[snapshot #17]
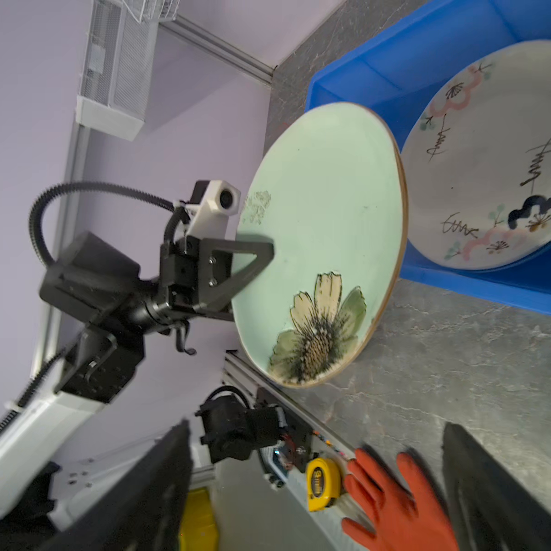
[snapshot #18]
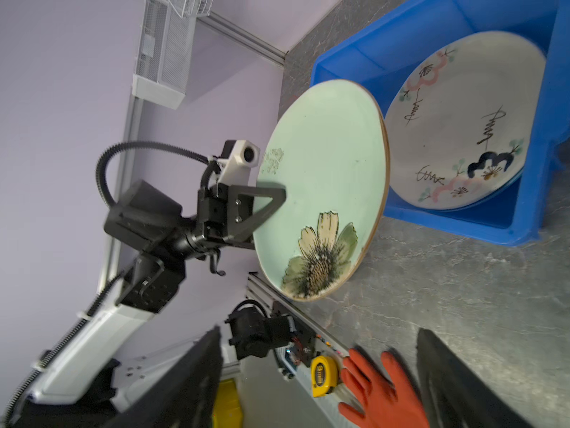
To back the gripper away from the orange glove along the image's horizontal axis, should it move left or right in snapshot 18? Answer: left
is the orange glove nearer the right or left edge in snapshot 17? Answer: right
